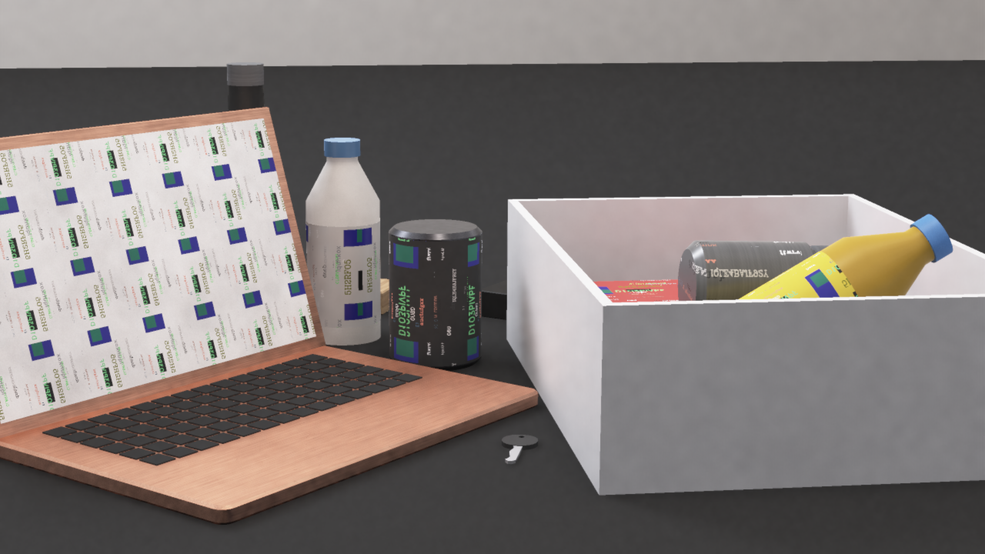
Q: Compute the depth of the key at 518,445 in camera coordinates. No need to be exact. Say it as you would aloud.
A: one hundred twelve centimetres
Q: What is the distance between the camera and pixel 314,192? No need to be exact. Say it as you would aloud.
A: one hundred thirty-nine centimetres
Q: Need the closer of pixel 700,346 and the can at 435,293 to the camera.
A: pixel 700,346
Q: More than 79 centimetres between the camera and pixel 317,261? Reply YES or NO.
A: YES
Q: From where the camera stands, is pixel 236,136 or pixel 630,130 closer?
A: pixel 236,136
